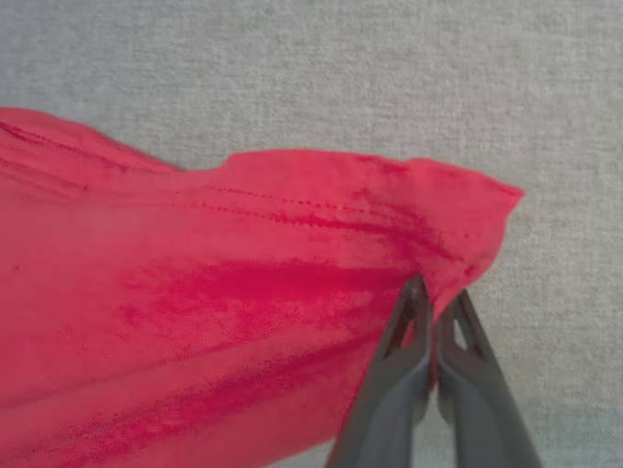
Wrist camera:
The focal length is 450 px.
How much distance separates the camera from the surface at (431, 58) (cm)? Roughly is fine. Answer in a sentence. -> The range from the camera to the surface at (431, 58) is 15 cm.
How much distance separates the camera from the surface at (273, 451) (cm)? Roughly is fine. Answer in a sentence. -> The range from the camera to the surface at (273, 451) is 16 cm.
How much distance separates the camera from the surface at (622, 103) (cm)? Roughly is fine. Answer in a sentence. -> The range from the camera to the surface at (622, 103) is 14 cm.
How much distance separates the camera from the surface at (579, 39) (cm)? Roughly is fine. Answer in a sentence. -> The range from the camera to the surface at (579, 39) is 14 cm.
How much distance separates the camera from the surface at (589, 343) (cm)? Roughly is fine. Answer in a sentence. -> The range from the camera to the surface at (589, 343) is 14 cm.
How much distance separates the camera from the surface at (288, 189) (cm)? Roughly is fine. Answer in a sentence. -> The range from the camera to the surface at (288, 189) is 16 cm.
